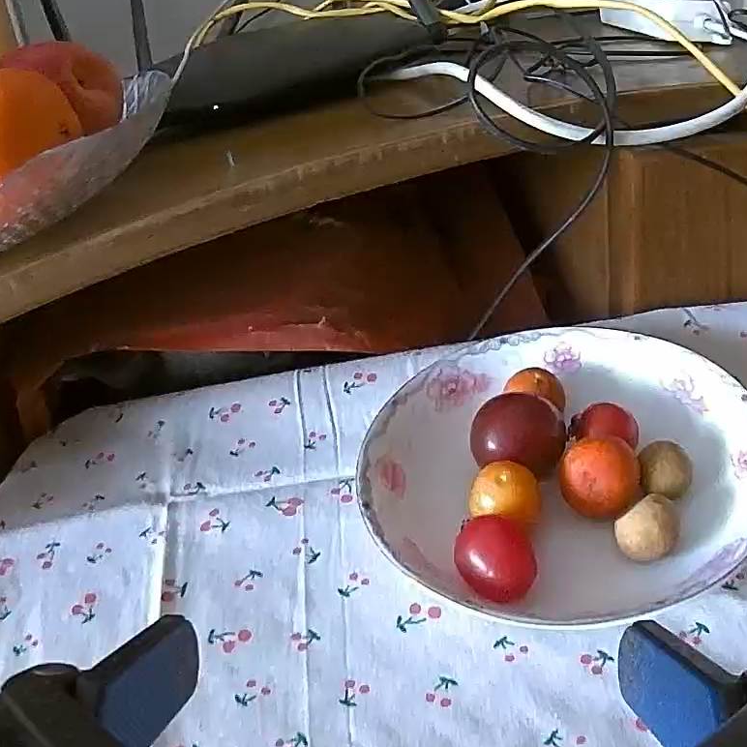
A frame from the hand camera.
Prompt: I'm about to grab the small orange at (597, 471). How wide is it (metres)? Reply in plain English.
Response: The physical width of the small orange at (597, 471) comes out to 0.034 m.

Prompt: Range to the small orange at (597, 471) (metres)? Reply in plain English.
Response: The image puts the small orange at (597, 471) at a depth of 0.283 m.

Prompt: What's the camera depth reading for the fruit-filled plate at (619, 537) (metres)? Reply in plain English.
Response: The fruit-filled plate at (619, 537) is at a depth of 0.273 m.

